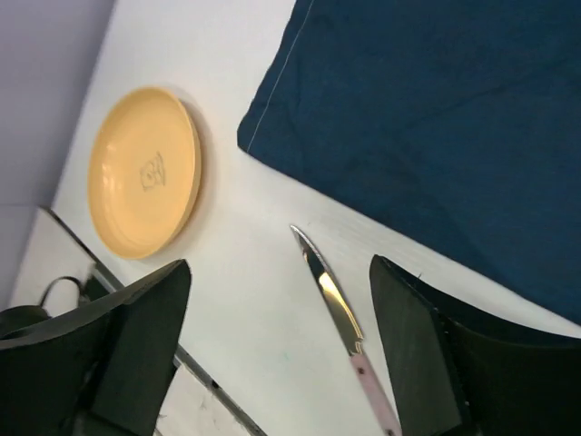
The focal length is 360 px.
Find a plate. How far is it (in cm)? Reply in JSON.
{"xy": [146, 163], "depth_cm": 42.2}
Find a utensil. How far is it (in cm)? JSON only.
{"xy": [341, 313], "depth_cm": 28.4}
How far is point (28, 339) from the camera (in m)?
0.071
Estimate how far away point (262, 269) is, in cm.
32.8
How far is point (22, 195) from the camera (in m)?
0.534
